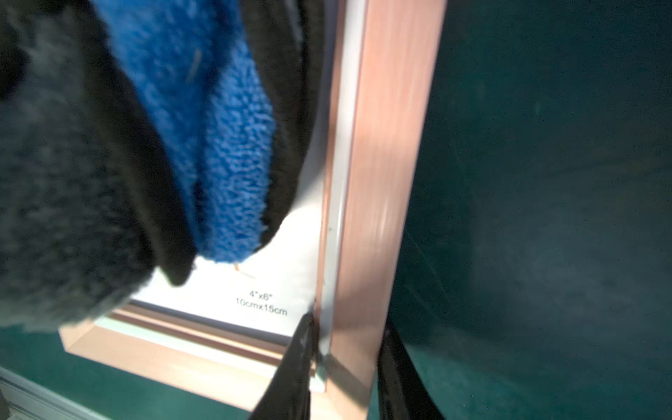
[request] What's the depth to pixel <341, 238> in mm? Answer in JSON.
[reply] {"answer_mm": 72}
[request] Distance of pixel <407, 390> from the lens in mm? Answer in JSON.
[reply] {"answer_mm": 61}
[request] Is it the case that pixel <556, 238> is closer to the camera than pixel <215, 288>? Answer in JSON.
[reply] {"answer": true}
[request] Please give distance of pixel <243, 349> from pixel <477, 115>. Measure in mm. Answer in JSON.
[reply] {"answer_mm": 124}
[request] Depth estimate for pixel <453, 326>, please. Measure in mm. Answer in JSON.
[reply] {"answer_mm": 93}
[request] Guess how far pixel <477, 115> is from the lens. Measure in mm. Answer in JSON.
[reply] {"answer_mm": 72}
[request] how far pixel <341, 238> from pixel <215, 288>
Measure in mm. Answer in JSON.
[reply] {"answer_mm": 67}
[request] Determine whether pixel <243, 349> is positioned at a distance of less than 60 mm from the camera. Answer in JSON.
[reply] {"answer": false}
